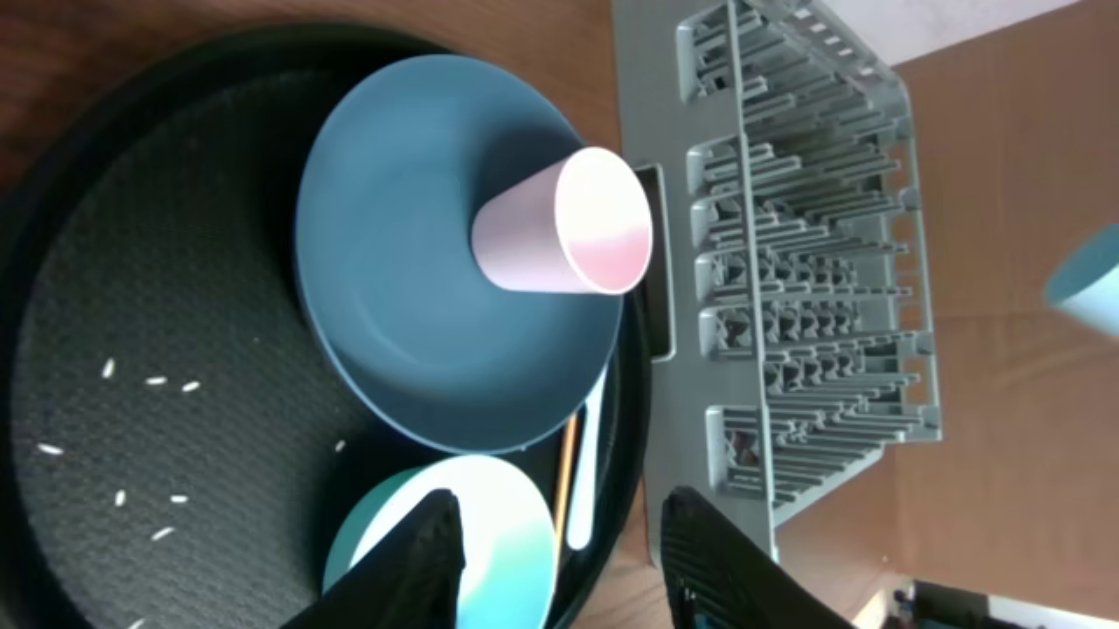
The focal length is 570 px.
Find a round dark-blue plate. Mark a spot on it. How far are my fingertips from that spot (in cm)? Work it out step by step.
Where the fingertips would meet: at (558, 515), depth ≈ 9.5 cm
Round dark-blue plate: at (472, 359), depth ≈ 33.2 cm
Ahead = object depth - fingertip depth = 33.2 - 9.5 = 23.7 cm
Right of the fingertips ≈ -5.2 cm
Down from the fingertips ≈ -0.8 cm
Total distance = √(ahead² + right² + down²) = √(23.7² + (-5.2)² + (-0.8)²) = 24.3 cm
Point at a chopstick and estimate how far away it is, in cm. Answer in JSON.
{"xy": [565, 481], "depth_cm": 37.2}
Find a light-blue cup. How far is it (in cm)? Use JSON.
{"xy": [507, 586], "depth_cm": 30.9}
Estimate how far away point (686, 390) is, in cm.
42.0
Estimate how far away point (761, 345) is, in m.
0.386
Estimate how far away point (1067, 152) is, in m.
0.766
